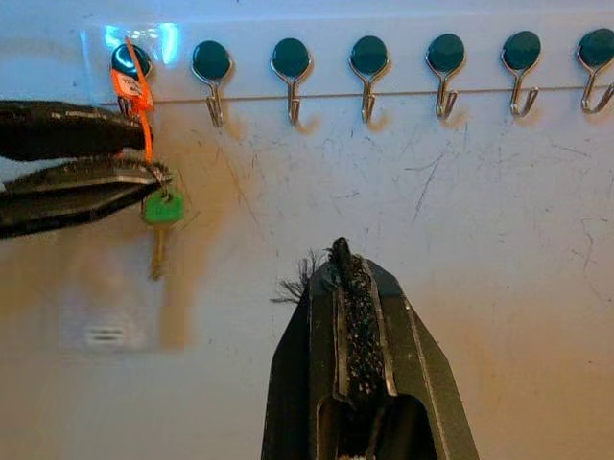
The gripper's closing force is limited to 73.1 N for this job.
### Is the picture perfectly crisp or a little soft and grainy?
A little soft and grainy.

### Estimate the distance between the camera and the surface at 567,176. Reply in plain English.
223 millimeters from the camera.

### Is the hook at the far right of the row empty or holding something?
It is empty.

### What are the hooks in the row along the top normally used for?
They are used for hanging up small items such as keys.

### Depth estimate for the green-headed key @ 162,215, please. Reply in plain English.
That's 201 millimeters.

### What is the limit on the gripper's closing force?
73.1 N

